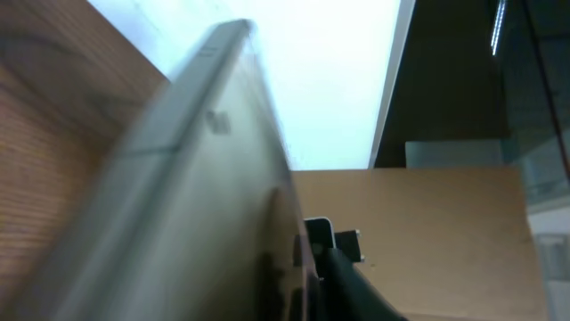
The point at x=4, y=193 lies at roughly 25 cm from the camera.
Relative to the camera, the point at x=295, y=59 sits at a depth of 43 cm.
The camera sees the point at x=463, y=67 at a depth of 90 cm.
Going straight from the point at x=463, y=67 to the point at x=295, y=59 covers 73 cm.
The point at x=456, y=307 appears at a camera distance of 75 cm.
